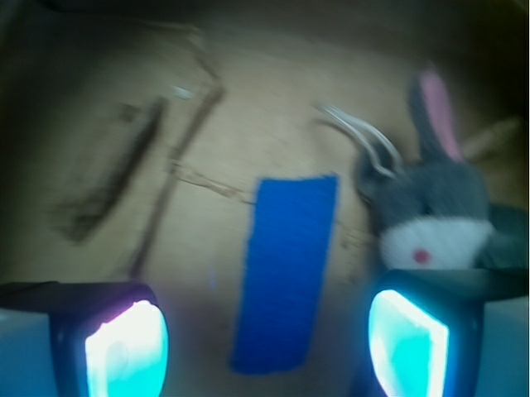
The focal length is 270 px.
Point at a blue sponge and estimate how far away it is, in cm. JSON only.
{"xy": [285, 274], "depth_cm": 10.3}
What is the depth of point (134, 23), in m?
0.12
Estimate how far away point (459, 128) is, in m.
0.11
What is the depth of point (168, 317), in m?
0.11
